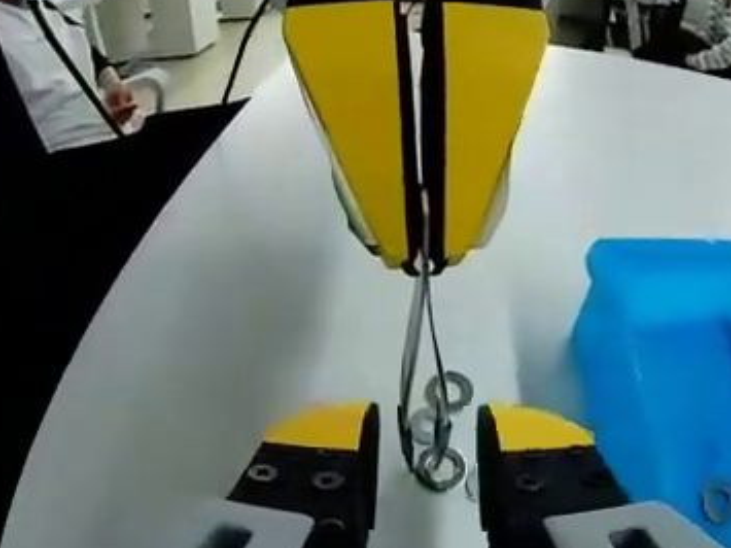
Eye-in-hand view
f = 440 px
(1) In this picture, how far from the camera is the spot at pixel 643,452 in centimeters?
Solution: around 10.7 cm
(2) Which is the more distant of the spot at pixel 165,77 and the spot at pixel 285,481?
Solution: the spot at pixel 165,77
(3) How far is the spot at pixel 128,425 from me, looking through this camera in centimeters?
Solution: around 16.4 cm
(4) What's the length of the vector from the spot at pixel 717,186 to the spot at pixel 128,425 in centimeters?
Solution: around 42.4 cm
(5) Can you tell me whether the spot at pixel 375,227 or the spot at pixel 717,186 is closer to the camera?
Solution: the spot at pixel 375,227
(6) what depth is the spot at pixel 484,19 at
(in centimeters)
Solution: around 6.6 cm
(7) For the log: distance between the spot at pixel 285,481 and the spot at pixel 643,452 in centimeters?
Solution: around 10.4 cm
